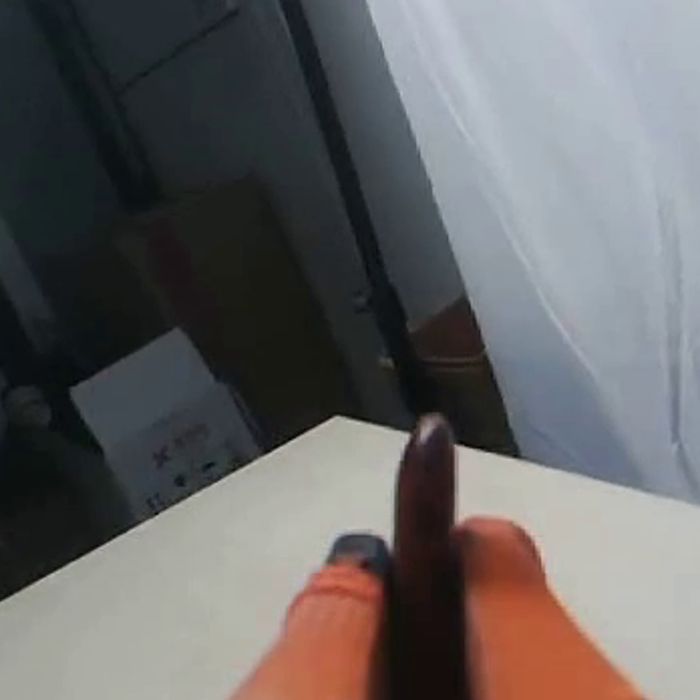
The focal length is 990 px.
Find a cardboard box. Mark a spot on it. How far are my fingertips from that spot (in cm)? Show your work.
Where the fingertips would meet: at (427, 616), depth ≈ 12.0 cm
Cardboard box: at (167, 425), depth ≈ 150.8 cm
Forward = object depth − fingertip depth = 150.8 − 12.0 = 138.8 cm
Right of the fingertips ≈ -37.6 cm
Down from the fingertips ≈ 9.9 cm
Distance = √(forward² + right² + down²) = √(138.8² + (-37.6)² + 9.9²) = 144.1 cm
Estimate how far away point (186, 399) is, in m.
1.530
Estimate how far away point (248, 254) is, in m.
1.725
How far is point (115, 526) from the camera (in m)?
1.568
